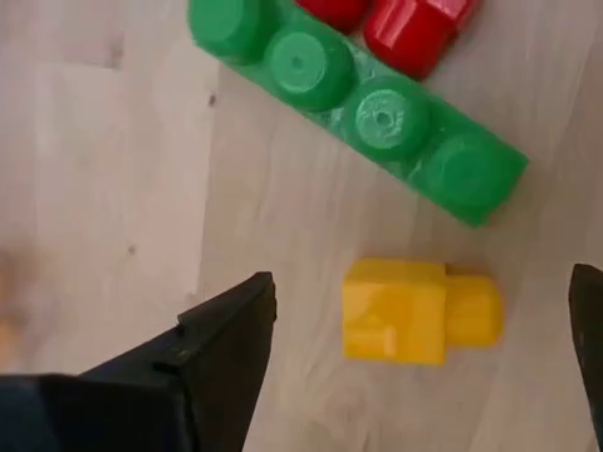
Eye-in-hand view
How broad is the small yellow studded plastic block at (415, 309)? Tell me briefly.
Around 3.8 centimetres across.
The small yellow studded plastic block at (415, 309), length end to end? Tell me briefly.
5.8 centimetres end to end.
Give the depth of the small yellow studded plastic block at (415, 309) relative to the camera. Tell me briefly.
About 14.4 centimetres.
